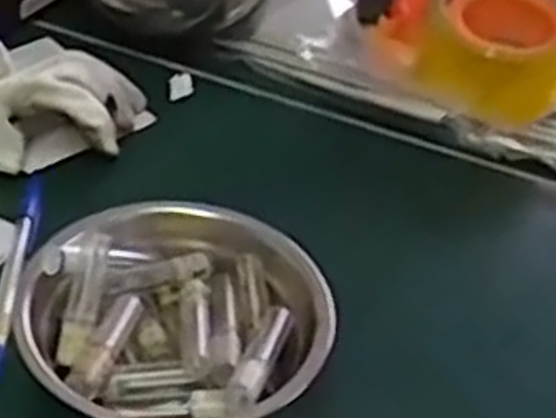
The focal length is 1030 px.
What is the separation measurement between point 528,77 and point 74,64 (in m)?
0.262

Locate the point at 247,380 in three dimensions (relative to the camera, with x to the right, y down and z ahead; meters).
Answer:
(-0.012, 0.067, 0.401)

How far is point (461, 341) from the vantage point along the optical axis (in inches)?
21.05

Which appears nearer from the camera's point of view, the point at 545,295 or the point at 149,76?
the point at 545,295

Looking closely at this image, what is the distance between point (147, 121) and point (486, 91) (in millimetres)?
204

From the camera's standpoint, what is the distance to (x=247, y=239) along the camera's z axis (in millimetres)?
466

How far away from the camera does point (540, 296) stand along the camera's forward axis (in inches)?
20.88

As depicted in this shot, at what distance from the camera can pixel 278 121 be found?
613 mm

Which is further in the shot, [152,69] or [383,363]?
[152,69]

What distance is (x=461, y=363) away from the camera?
1.760ft

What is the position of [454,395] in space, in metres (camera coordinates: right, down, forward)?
(0.092, 0.098, 0.543)

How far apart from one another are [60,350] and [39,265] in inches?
1.50

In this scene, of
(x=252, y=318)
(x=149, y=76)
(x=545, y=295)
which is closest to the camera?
(x=252, y=318)

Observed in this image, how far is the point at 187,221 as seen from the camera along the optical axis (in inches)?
18.36

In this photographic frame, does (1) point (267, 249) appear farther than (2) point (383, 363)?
No

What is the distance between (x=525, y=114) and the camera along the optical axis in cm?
62.6

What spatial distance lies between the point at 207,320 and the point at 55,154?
0.181 m

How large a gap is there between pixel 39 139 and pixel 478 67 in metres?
0.261

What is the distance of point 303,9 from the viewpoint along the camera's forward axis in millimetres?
691

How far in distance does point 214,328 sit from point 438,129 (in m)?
0.238

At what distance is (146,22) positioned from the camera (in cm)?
66.6

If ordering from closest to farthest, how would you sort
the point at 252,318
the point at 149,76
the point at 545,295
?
the point at 252,318 → the point at 545,295 → the point at 149,76

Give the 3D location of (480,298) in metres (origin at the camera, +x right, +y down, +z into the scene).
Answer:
(0.104, 0.046, 0.539)
